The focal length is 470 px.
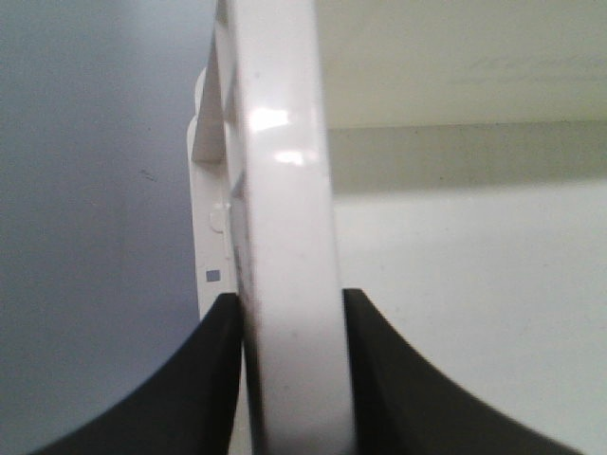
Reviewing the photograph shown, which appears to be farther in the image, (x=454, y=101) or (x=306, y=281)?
(x=454, y=101)

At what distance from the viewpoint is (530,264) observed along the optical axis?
34.3 cm

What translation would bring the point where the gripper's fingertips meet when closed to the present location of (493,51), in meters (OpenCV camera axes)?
(0.087, -0.098, 0.086)

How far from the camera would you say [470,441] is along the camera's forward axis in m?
0.061

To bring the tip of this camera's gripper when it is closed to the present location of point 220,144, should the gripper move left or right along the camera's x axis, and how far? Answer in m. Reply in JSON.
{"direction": "left", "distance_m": 0.039}

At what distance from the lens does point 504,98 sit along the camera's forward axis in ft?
0.974

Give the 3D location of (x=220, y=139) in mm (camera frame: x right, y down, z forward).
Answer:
(-37, -35, 240)

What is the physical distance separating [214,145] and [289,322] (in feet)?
0.597

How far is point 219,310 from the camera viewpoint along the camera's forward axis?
10.4 centimetres

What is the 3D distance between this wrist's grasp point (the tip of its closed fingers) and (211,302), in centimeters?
17.2

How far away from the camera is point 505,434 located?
0.063 metres

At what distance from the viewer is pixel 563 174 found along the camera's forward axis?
0.360 meters

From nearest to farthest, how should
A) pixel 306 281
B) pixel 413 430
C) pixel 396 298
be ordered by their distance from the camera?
pixel 413 430
pixel 306 281
pixel 396 298

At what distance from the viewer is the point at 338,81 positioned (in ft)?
0.718

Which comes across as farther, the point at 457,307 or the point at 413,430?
the point at 457,307

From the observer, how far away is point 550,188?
1.173 ft

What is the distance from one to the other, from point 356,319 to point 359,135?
24.8 centimetres

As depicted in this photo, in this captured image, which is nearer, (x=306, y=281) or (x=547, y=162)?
(x=306, y=281)

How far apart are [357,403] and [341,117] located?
222 millimetres

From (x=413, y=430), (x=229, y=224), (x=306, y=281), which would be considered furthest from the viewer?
(x=229, y=224)

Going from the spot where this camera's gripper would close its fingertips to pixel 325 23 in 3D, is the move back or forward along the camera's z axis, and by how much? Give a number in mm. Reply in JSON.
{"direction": "forward", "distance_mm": 34}

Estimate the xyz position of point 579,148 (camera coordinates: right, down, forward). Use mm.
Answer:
(220, -45, 363)

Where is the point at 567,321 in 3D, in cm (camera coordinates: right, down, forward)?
(19.7, 8.3, 34.0)

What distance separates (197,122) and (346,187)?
134 millimetres

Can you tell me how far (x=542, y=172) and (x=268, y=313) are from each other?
33.4 cm

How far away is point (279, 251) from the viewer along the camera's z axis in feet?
0.293

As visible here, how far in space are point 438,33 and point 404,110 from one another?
0.395 feet
